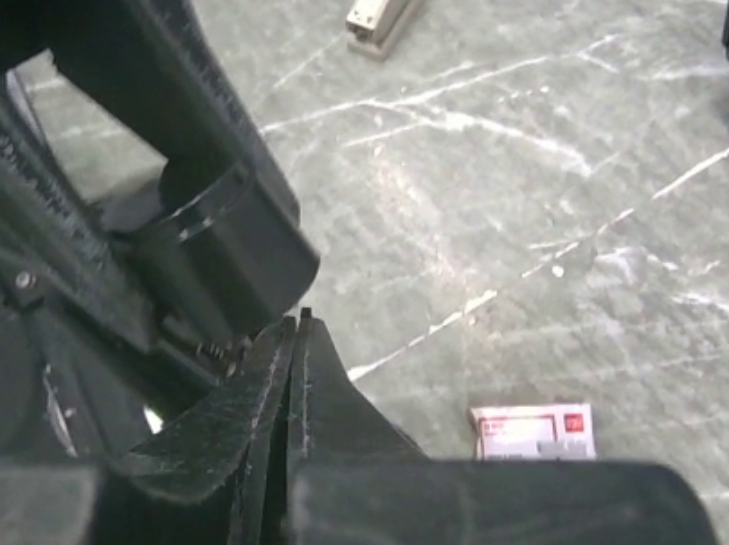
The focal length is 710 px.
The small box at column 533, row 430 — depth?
40.7 centimeters
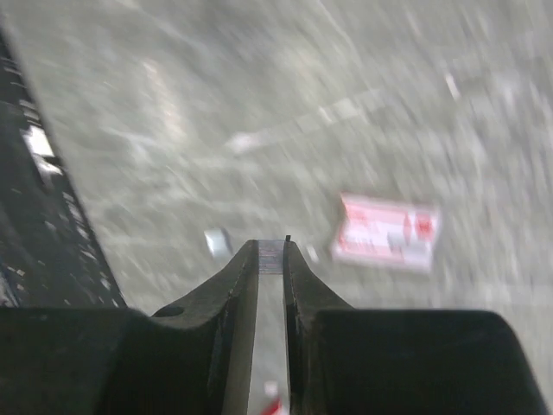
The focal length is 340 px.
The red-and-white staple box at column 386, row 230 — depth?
22.0 centimeters
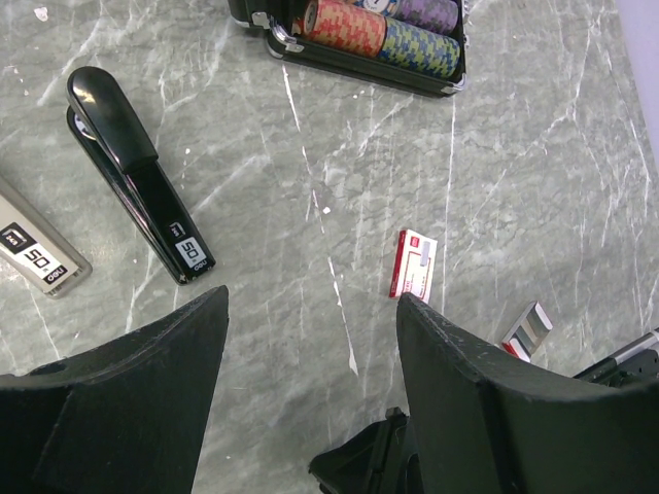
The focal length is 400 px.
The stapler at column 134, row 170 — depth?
24.9 centimeters
